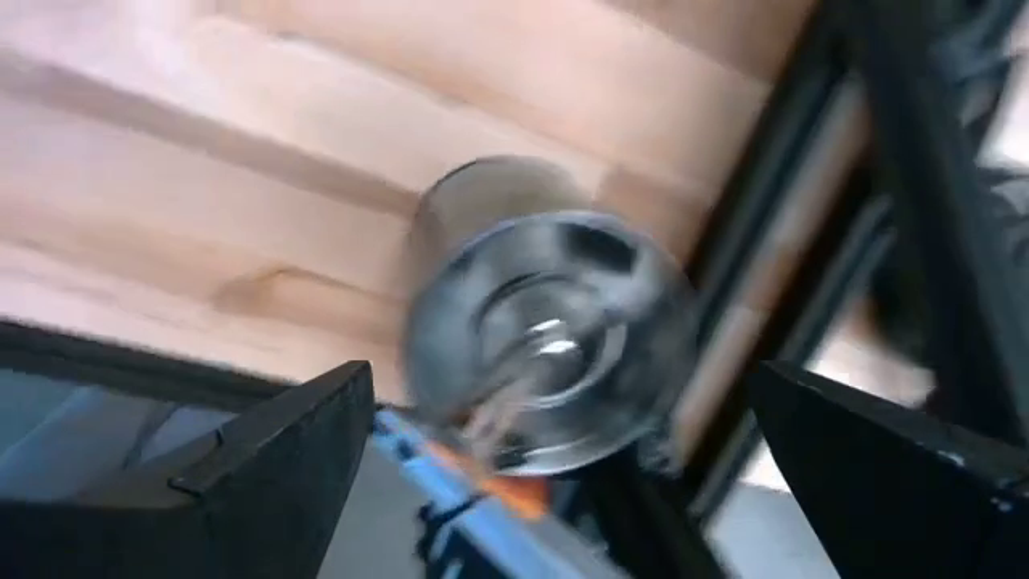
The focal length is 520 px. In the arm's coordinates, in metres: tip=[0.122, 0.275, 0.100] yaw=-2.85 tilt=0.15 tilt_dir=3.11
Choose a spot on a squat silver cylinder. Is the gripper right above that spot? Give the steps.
Squat silver cylinder: pixel (552, 288)
Where the gripper would land: (550, 318)
Gap right in the picture ≈ 0.001 m
Gap up in the picture ≈ 0.007 m
Picture right, in the arm's axes = (cos(yaw), sin(yaw)) = (cos(-2.85), sin(-2.85)) = (-0.958, -0.287)
Picture up, in the arm's axes = (-sin(yaw), cos(yaw)) = (0.287, -0.958)
Move = gap right × picture right + gap up × picture up = 0.001 × (-0.958, -0.287) + 0.007 × (0.287, -0.958) = (0.001, -0.007) m
Goal = tip + move = (0.122, 0.275) + (0.001, -0.007) = (0.123, 0.268) m
Length of the move = √(0.001² + (-0.007)²) = 0.007 m
Lined up (within 0.02 m)? 0.007 < 0.02, so yes
